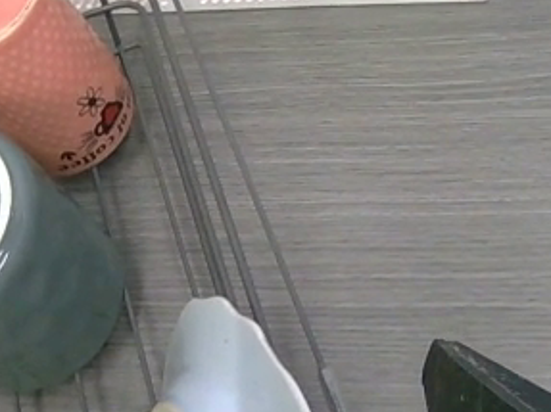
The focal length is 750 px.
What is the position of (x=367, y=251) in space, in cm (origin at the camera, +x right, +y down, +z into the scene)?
(4.2, 2.2, 35.2)

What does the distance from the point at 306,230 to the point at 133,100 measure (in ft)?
0.403

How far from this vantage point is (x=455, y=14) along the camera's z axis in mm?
406

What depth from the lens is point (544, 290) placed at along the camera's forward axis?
1.099 feet

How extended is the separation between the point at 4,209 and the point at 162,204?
0.128 metres

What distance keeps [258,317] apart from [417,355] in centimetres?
7.1

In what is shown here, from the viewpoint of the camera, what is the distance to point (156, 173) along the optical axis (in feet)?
1.258

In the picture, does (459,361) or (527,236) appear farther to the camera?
(527,236)

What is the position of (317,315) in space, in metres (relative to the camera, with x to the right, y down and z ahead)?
(0.019, 0.050, 0.341)

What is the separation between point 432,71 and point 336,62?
0.160ft

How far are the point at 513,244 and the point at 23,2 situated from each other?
0.233 m

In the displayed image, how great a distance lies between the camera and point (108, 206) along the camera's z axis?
378mm

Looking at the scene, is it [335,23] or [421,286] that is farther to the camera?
[335,23]

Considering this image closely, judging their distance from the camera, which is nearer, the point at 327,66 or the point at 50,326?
the point at 50,326

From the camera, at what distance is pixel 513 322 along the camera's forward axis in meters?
0.330

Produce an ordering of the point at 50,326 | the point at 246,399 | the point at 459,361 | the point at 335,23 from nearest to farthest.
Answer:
the point at 459,361, the point at 246,399, the point at 50,326, the point at 335,23

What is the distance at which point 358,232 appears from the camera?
357mm

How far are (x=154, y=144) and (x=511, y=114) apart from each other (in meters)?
0.177

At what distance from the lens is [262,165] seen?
0.379 metres

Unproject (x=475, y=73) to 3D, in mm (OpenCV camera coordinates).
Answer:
(99, -65, 389)

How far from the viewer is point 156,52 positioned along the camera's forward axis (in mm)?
412

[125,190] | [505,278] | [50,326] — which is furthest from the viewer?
[125,190]

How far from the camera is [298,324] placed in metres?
0.340
